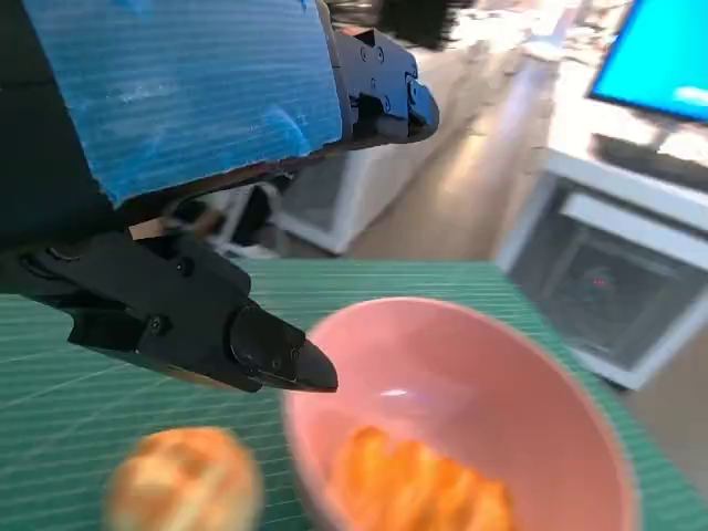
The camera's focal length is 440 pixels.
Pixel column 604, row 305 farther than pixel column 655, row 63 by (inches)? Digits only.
10.7

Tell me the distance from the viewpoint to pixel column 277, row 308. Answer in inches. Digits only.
16.4

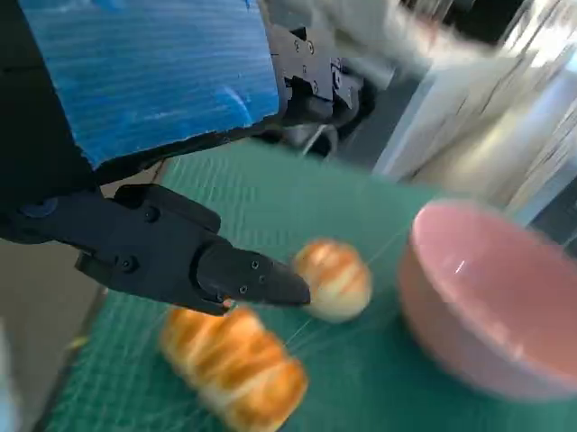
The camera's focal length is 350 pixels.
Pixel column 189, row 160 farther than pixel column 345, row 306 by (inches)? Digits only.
5.3

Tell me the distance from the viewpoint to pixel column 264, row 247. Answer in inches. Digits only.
14.6

